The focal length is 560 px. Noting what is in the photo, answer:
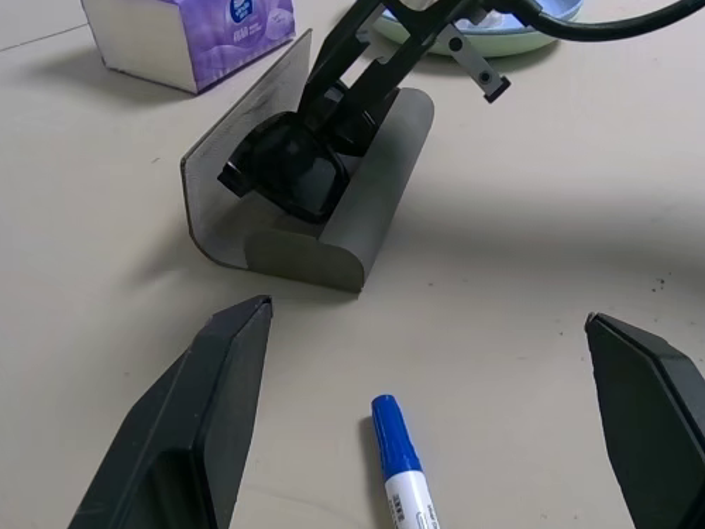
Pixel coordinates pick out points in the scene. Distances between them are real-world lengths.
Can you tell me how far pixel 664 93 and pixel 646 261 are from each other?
0.640ft

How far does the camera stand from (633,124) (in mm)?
374

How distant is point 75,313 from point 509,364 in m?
0.196

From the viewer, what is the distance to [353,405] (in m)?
0.221

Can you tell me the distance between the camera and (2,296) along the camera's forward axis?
0.870 ft

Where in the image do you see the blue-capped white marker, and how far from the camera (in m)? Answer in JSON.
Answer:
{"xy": [402, 470], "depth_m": 0.185}

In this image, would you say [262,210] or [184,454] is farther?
[262,210]

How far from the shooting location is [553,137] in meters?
0.363

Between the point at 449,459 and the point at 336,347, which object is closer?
the point at 449,459

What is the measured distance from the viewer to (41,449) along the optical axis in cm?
20.9

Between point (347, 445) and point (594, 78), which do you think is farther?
point (594, 78)

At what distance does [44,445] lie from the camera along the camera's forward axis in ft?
0.690

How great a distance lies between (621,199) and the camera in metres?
0.316

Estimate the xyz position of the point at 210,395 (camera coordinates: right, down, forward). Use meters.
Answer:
(-0.022, 0.021, 0.088)

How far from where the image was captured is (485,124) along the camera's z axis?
37.6 cm

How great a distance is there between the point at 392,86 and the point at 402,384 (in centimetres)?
14.7

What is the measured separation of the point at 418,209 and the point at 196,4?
0.203 m

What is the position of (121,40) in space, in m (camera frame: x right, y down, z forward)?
(-0.159, -0.155, 0.402)
